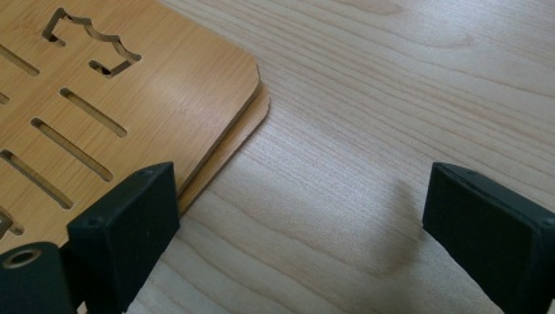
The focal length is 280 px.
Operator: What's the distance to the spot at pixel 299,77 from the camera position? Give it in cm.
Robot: 12.0 cm
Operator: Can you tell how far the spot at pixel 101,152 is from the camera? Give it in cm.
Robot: 10.5 cm
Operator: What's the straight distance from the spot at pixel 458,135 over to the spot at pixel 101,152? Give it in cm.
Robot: 13.7 cm
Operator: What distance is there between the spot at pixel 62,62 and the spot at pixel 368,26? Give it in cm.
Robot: 13.2 cm
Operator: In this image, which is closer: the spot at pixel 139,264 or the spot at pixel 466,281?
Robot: the spot at pixel 139,264
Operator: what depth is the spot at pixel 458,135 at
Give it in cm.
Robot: 11.1 cm
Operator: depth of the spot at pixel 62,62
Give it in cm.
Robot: 11.7 cm
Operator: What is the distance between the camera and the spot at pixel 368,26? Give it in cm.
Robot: 12.6 cm
